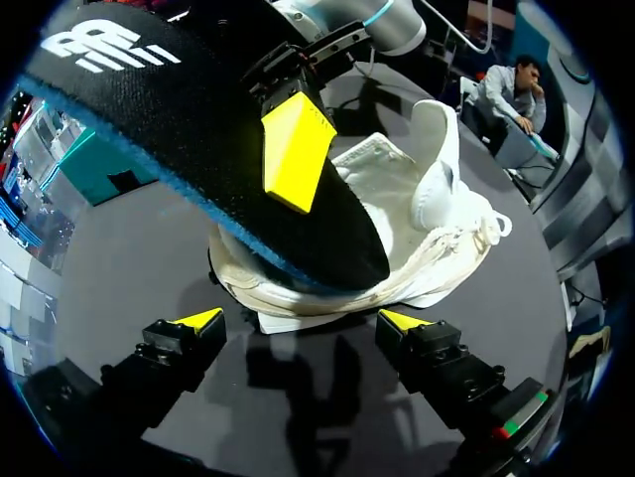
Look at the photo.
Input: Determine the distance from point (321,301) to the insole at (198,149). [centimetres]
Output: They're about 9.7cm apart.
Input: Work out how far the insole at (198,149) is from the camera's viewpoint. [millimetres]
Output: The insole at (198,149) sits about 46mm away.
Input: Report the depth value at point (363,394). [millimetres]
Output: 144mm.
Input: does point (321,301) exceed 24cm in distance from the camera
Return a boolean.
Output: False
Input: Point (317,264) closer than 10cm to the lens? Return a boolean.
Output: True
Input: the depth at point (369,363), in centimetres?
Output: About 15.9cm.
